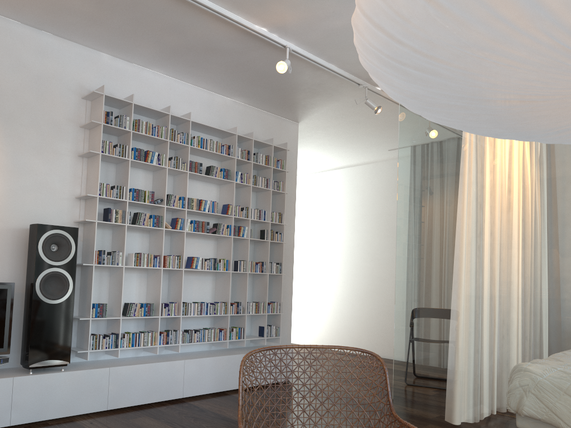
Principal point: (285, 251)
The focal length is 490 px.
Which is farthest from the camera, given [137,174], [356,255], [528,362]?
[356,255]

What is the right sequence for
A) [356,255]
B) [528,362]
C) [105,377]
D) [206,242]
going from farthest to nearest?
[356,255]
[206,242]
[105,377]
[528,362]

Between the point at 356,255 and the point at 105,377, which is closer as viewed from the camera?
the point at 105,377

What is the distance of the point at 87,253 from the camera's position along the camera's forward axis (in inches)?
148

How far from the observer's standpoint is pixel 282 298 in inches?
211

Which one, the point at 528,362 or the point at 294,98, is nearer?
the point at 528,362

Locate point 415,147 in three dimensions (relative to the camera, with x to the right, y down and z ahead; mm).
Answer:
(758, -601, 2872)

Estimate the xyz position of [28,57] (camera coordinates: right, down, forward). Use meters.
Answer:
(-1.87, -1.40, 3.58)

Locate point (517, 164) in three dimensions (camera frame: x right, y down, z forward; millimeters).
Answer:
(1156, -430, 2454)

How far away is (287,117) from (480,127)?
13.6 feet

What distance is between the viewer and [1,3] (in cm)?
329

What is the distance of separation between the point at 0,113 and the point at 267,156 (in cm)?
236

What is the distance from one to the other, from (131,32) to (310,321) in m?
5.19

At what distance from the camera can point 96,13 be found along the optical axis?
11.1ft

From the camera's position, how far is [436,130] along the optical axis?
2.78 metres

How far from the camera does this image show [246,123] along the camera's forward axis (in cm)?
503

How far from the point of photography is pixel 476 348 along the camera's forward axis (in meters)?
2.54

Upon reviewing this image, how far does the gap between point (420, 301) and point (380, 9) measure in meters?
2.02

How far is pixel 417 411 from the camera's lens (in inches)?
108

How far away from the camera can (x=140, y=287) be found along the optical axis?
4.17 meters

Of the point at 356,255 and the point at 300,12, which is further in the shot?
the point at 356,255

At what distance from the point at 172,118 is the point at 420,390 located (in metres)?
2.98

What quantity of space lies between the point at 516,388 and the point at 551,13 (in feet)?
6.57
